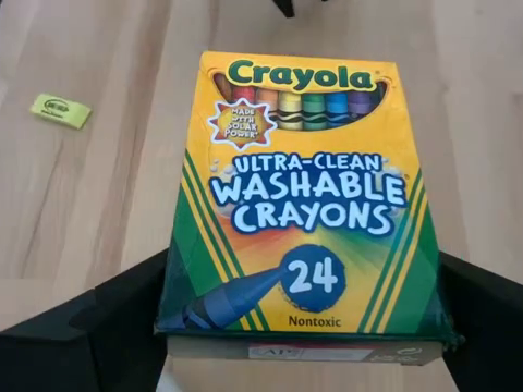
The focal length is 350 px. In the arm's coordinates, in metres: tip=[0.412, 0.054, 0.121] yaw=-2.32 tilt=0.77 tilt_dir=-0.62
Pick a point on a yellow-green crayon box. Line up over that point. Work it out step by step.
Yellow-green crayon box: pixel (299, 185)
Where the gripper would land: (296, 257)
Error right in the picture ≈ 0.002 m
Error up in the picture ≈ 0.014 m
Picture right, in the arm's axes = (cos(yaw), sin(yaw)) = (cos(-2.32), sin(-2.32)) = (-0.681, -0.732)
Picture up, in the arm's axes = (-sin(yaw), cos(yaw)) = (0.732, -0.681)
Move = error right × picture right + error up × picture up = 0.002 × (-0.681, -0.732) + 0.014 × (0.732, -0.681) = (0.009, -0.011) m
Goal = tip + move = (0.412, 0.054) + (0.009, -0.011) = (0.421, 0.043) m
Distance to move = √(0.009² + (-0.011)²) = 0.014 m
Lined up before the move (within 0.02 m)? 0.014 < 0.02, so yes
